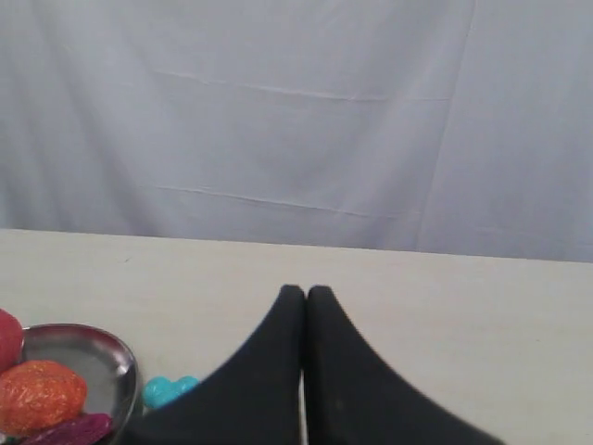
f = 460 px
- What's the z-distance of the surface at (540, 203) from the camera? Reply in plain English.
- Looking through the camera, the surface at (540, 203) is about 39.1 inches away.
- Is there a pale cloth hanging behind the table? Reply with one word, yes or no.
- Yes
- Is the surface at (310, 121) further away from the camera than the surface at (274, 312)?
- Yes.
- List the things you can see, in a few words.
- dark round pan, red and orange-red items, dark pink item, blue lobed object, table, backdrop
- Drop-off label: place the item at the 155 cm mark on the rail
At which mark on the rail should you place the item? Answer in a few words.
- the 155 cm mark
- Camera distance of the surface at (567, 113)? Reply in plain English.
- Looking through the camera, the surface at (567, 113) is about 35.4 inches away.
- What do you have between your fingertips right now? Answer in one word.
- Nothing
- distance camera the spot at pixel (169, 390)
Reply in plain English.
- The camera sees the spot at pixel (169, 390) at a depth of 17.8 inches.
